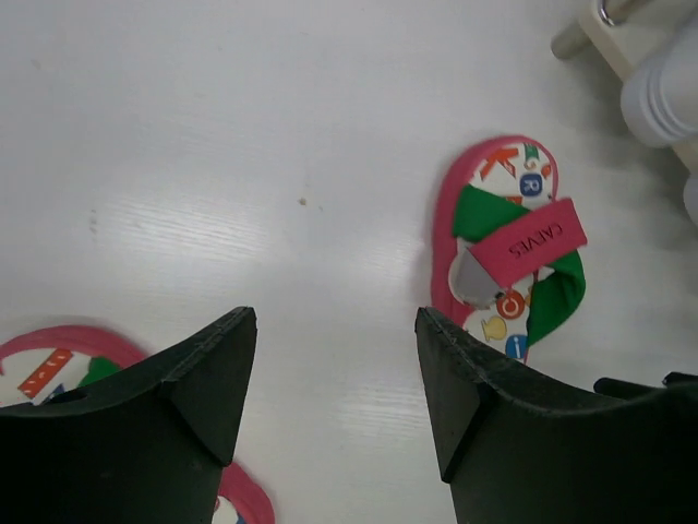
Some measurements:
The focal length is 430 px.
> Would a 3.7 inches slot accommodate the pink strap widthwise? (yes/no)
Yes.
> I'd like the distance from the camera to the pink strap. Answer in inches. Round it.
13 inches.
